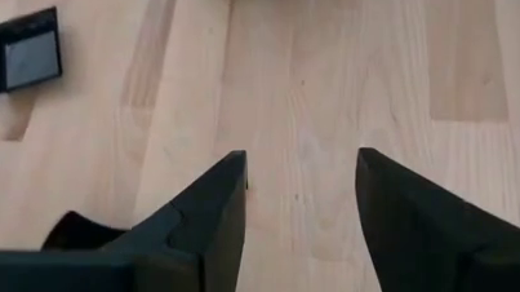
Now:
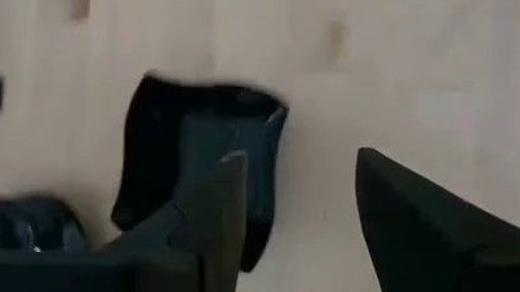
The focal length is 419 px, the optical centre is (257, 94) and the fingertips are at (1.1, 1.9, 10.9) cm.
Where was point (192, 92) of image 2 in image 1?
[110, 234]
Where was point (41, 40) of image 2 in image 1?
out of view
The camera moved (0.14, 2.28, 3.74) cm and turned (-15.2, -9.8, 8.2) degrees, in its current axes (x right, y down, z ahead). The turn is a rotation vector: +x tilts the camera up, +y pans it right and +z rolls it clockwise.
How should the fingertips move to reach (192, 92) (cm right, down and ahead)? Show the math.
Same point in image 1: (110, 234)
Lens distortion: small
With the camera's turn undone = (110, 234) rotated by (15.2, 9.8, -8.2) degrees = (204, 128)
Shift in y = 128 - 92 = 36 px
Pixels from centre = 128 - 94 = 34 px
Depth = (focal length · move down - pixels from centre · move ahead) / shift = (419 · 2.28 - 34 · 3.74) / 36 = (955.32 - 127.16) / 36 = 828.16 / 36 = 23.0 cm
Right of the camera = (x - centre x) · depth / focal length = (192 - 257) · 23.0 / 419 = -3.6 cm
Down from the camera = (y - centre y) · depth / focal length = (92 - 94) · 23.0 / 419 = -0.1 cm
From the fingertips = (right, down, depth) - fingertips = (-3.6, -0.1, 23.0) - (1.1, 1.9, 10.9) = (-4.7, -2.0, 12.1) cm
Between the fingers? no
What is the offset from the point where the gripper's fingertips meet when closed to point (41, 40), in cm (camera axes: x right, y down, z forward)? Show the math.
Same point in image 1: out of view, so can't triangulate
Estimated depth ≈ 30.0 cm
Right of the camera = (x - centre x) · depth / focal length = (41 - 257) · 30.0 / 419 = -15.5 cm
Down from the camera = (y - centre y) · depth / focal length = (40 - 94) · 30.0 / 419 = -3.9 cm
From the fingertips = (right, down, depth) - fingertips = (-15.5, -3.9, 30.0) - (1.1, 1.9, 10.9) = (-16.6, -5.8, 19.1) cm
Between the fingers? no
